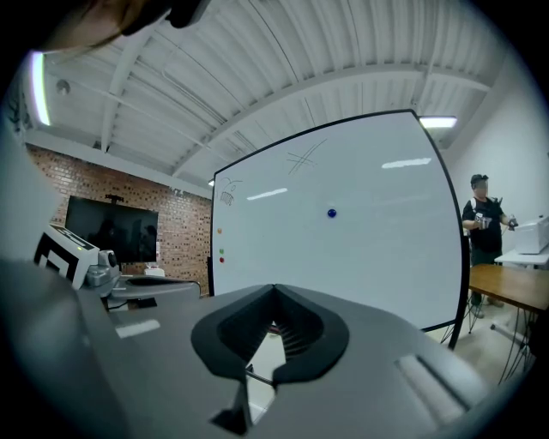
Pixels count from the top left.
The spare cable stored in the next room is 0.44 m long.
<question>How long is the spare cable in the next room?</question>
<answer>0.44 m</answer>
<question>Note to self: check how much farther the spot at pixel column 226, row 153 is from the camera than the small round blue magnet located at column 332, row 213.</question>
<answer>Roughly 1803 mm.</answer>
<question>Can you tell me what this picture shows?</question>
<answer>A fisheye view from a gripper shows a whiteboard on a stand, a dark screen on a brick wall to the left, and a person in dark clothes standing near tables on the right.</answer>
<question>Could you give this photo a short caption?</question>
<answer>Gripper's view of a workroom</answer>
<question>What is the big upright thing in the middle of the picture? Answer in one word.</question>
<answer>Whiteboard</answer>
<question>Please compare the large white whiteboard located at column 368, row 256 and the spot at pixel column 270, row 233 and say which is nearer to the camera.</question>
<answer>Going with the large white whiteboard located at column 368, row 256.</answer>
